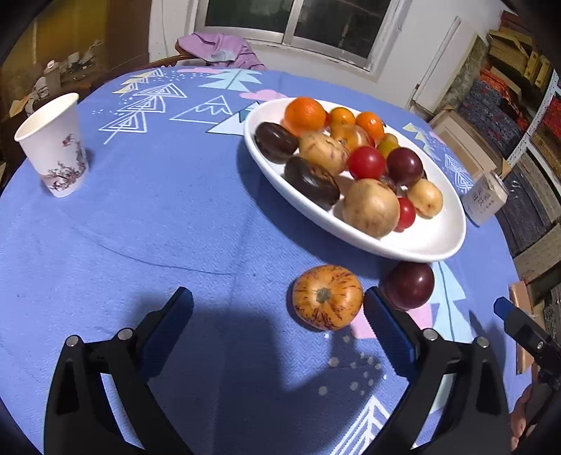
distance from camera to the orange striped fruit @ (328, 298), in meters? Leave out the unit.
0.110
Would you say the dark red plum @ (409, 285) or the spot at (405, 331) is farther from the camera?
dark red plum @ (409, 285)
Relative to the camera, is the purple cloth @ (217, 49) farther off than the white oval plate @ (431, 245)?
yes
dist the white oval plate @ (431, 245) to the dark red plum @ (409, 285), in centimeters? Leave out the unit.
6.7
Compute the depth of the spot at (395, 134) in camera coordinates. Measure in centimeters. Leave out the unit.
26.4
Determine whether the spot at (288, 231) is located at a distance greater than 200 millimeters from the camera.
no
